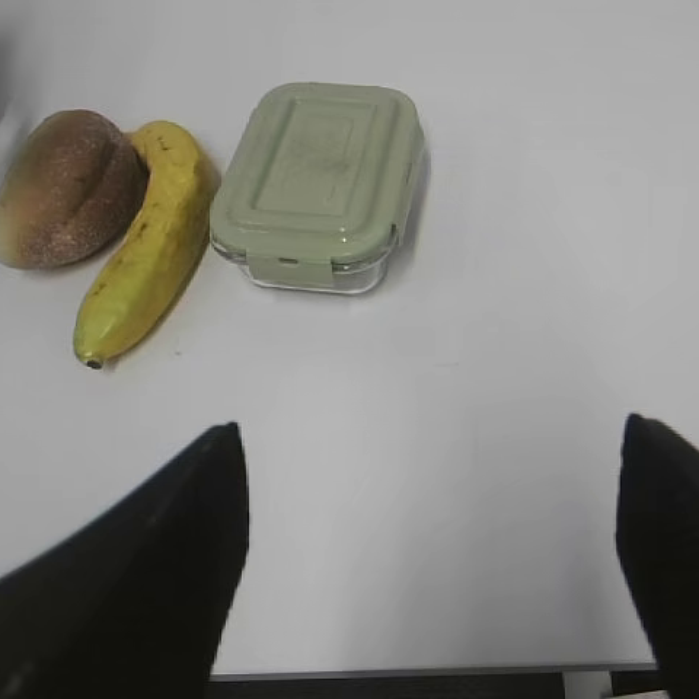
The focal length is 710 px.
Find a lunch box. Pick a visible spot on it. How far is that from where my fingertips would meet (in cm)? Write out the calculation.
Where the fingertips would meet: at (432, 472), depth ≈ 12.1 cm
Lunch box: at (321, 181), depth ≈ 40.2 cm
Ahead = object depth − fingertip depth = 40.2 − 12.1 = 28.1 cm
Right of the fingertips ≈ -6.5 cm
Down from the fingertips ≈ -10.5 cm
Total distance = √(ahead² + right² + down²) = √(28.1² + (-6.5)² + (-10.5)²) = 30.7 cm
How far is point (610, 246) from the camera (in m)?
0.445
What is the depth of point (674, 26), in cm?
57.1
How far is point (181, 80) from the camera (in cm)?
54.4
